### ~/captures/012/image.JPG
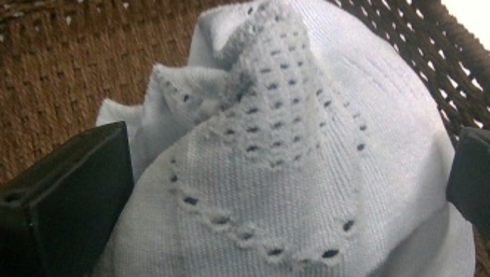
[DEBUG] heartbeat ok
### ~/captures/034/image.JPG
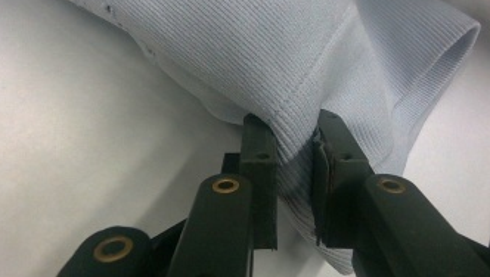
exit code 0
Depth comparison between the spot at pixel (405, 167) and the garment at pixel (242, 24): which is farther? spot at pixel (405, 167)
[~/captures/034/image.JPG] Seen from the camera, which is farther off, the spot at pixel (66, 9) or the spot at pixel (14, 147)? spot at pixel (66, 9)
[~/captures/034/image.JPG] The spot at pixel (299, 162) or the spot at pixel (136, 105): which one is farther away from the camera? spot at pixel (136, 105)
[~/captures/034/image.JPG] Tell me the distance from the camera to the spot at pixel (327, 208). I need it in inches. 3.1
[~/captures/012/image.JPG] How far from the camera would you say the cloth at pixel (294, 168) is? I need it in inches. 2.4
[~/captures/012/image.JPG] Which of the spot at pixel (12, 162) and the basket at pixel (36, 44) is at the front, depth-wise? spot at pixel (12, 162)
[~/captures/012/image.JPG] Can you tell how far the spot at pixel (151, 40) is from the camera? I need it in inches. 8.9
